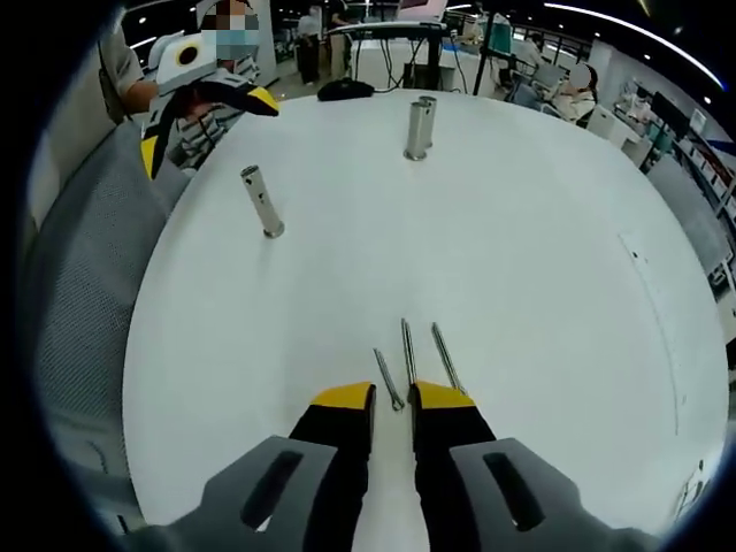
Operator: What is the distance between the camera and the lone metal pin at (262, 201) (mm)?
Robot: 151 mm
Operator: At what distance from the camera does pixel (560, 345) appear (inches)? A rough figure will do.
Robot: 5 in
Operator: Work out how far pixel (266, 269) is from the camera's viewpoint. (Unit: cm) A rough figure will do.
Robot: 17 cm
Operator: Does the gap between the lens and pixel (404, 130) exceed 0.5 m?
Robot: nope
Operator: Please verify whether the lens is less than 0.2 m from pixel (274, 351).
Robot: yep
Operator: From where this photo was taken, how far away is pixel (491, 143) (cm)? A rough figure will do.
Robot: 28 cm
